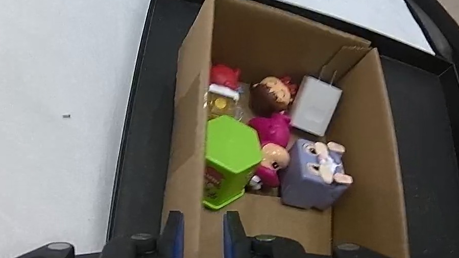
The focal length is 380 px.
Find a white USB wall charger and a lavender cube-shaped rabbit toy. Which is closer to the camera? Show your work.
White USB wall charger: pixel (316, 109), depth ≈ 33.6 cm
Lavender cube-shaped rabbit toy: pixel (315, 179), depth ≈ 28.9 cm
Compare the depths: 28.9 < 33.6
Closer to the camera: lavender cube-shaped rabbit toy
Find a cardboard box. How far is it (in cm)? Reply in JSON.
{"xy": [363, 156], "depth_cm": 29.6}
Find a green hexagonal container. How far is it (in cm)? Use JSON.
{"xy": [229, 160], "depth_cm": 26.3}
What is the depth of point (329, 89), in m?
0.33
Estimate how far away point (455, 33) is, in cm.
55.5
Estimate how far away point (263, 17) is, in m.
0.29
